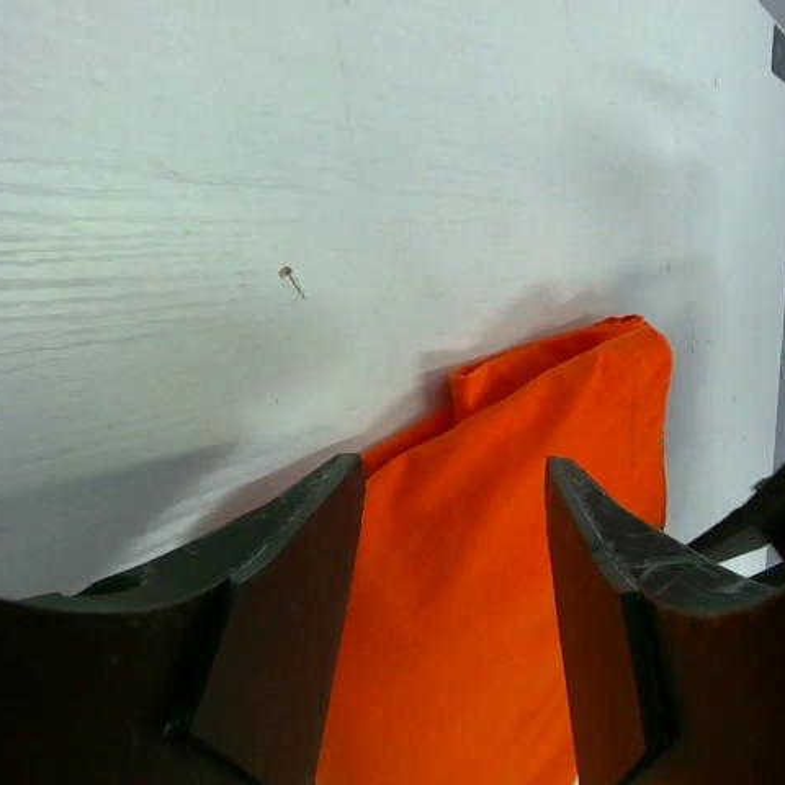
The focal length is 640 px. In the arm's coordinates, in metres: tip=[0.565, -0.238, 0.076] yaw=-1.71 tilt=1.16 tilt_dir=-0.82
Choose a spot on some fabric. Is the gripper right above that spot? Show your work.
Fabric: pixel (448, 695)
Where the gripper would land: (315, 449)
Offset right in the picture ≈ 0.030 m
Offset up in the picture ≈ -0.080 m
Picture right, in the arm's axes = (cos(yaw), sin(yaw)) = (cos(-1.71), sin(-1.71)) = (-0.139, -0.990)
Picture up, in the arm's axes = (-sin(yaw), cos(yaw)) = (0.990, -0.139)
Move = offset right × picture right + offset up × picture up = 0.030 × (-0.139, -0.990) + (-0.080) × (0.990, -0.139) = (-0.083, -0.019) m
Goal = tip + move = (0.565, -0.238) + (-0.083, -0.019) = (0.482, -0.257) m
Distance to move = √((-0.083)² + (-0.019)²) = 0.085 m
Lined up (within 0.02 m)? 0.085 ≥ 0.02, so no
